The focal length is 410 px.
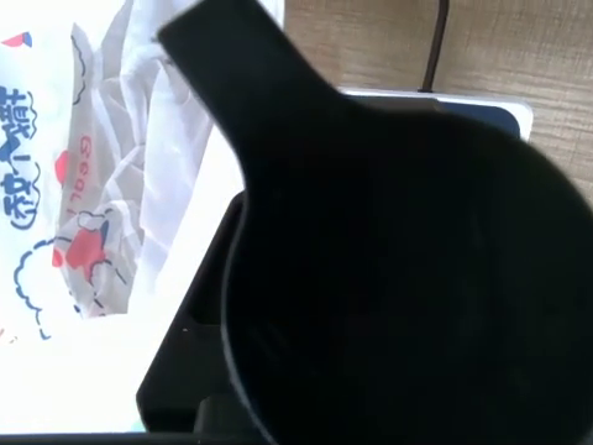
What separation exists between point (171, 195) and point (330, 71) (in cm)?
14.3

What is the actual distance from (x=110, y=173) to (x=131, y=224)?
1.84 inches

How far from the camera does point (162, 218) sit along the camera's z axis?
0.980 ft

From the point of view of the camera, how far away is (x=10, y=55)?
27.9 cm

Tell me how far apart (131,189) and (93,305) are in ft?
0.35

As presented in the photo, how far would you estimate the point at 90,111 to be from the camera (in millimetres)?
322

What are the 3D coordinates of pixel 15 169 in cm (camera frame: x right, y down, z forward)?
(-21.2, -4.0, 29.6)

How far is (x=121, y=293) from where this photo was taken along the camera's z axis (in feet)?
1.06

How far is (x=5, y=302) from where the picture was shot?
28.9cm

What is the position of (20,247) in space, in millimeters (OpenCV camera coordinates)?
(-209, 19, 298)

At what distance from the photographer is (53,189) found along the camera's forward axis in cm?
31.4

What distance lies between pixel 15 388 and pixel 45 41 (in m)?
0.26

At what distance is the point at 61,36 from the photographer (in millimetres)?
300

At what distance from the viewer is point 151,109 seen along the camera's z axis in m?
0.29

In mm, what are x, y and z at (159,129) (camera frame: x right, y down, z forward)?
(-100, -68, 292)

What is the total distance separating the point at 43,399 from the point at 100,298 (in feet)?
0.28

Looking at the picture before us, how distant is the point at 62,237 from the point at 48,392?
0.399 ft

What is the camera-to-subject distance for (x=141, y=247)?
0.31m
